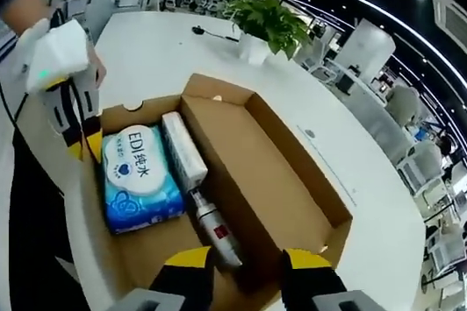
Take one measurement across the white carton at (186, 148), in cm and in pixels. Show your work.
Real size ≈ 3.4 cm
Edge pixels: (171, 154), (195, 146)
Size in pixels = sqrt((195 - 171)^2 + (154 - 146)^2) = 25 px
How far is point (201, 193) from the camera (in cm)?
24.9
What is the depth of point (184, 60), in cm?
53.0
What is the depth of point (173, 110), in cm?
26.9
